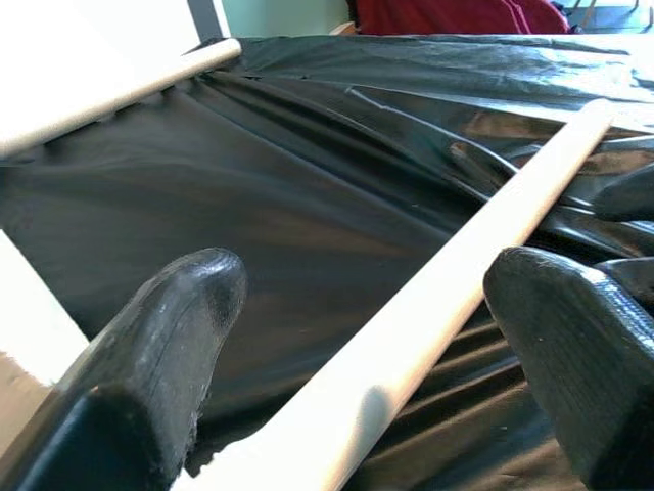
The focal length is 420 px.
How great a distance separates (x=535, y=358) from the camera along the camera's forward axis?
83 millimetres

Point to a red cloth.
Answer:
[451, 15]

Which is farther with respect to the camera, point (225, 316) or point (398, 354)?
point (398, 354)

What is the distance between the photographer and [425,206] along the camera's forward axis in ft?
0.994

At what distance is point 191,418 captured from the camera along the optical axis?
0.249 feet

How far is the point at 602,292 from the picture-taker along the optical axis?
6.8 centimetres

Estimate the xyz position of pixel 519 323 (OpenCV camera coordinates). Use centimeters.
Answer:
(4.0, 1.7, 8.9)

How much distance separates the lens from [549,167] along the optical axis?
282 mm

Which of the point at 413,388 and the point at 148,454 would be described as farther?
the point at 413,388

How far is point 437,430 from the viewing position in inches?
7.17

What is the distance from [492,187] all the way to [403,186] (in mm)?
65

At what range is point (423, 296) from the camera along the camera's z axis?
0.192 metres

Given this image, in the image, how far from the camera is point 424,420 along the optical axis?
0.186 meters

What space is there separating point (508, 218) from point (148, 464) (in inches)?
8.70

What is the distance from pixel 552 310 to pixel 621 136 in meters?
0.330

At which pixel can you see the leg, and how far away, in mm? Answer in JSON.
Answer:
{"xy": [428, 307], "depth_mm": 188}

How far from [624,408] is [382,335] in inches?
4.74

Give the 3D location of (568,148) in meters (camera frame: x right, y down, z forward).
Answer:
(0.170, -0.069, 0.300)

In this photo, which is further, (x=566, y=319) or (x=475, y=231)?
(x=475, y=231)
